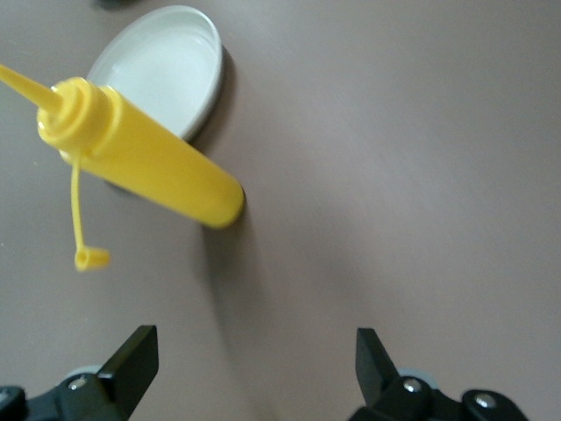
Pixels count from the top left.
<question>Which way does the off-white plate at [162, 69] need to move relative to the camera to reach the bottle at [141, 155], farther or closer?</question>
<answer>closer</answer>
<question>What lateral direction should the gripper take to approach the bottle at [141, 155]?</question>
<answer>left</answer>
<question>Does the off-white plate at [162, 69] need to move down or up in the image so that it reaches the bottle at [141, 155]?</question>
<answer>down</answer>
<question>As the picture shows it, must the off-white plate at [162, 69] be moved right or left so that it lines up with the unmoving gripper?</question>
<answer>right</answer>
